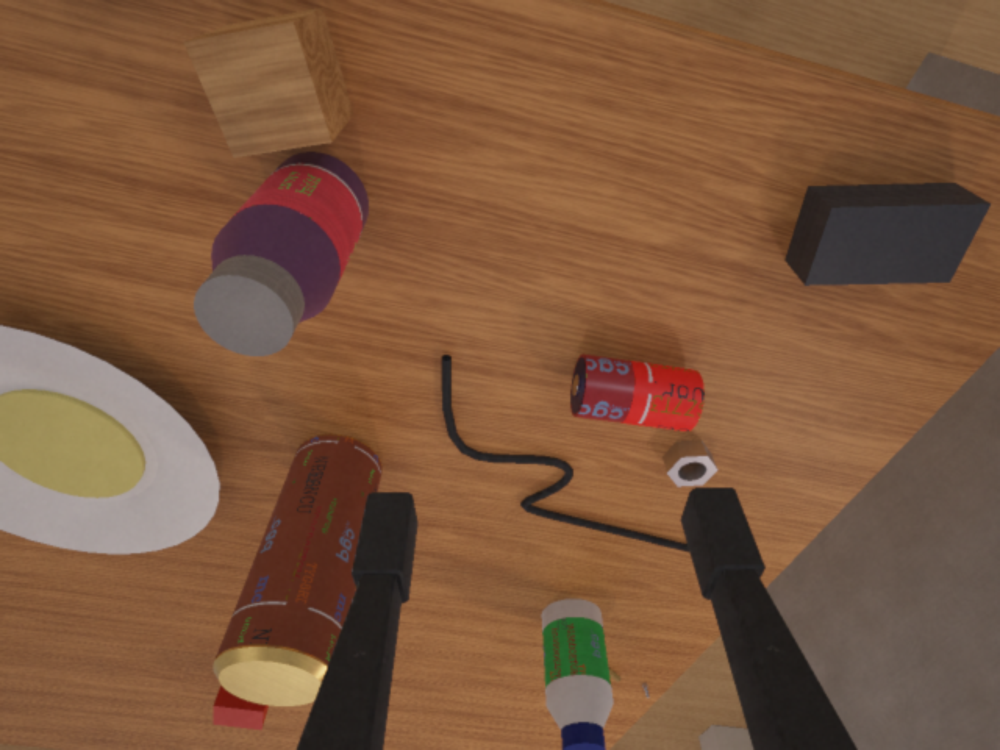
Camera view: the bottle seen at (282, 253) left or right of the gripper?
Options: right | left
left

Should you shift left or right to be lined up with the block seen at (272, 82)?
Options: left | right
left

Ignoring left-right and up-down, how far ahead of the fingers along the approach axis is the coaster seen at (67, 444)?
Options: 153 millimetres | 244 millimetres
153 millimetres

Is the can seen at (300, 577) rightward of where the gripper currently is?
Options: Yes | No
No

